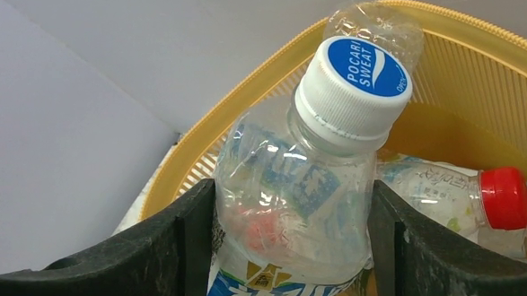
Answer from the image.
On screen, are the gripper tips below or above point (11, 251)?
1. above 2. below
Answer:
1
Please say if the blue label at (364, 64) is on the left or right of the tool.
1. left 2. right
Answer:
2
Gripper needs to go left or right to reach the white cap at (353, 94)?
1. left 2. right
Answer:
2
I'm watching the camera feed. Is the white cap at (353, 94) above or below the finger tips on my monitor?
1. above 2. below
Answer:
1
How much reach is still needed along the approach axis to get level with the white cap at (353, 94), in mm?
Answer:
5 millimetres
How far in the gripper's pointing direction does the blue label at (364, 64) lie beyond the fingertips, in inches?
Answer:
0.8 inches
